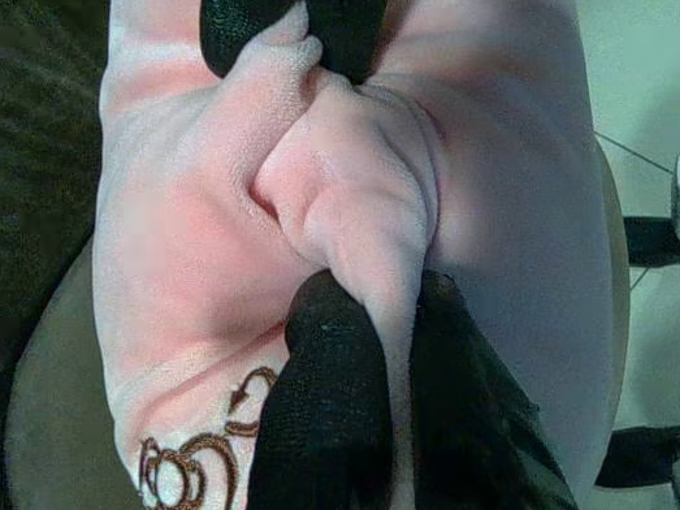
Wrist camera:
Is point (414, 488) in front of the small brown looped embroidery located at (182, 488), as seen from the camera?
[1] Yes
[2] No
[1] Yes
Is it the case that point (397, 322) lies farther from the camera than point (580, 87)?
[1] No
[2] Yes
[1] No
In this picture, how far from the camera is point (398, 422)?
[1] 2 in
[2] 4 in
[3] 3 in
[3] 3 in
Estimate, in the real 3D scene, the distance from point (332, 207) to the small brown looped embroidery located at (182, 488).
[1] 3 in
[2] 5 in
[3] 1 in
[1] 3 in
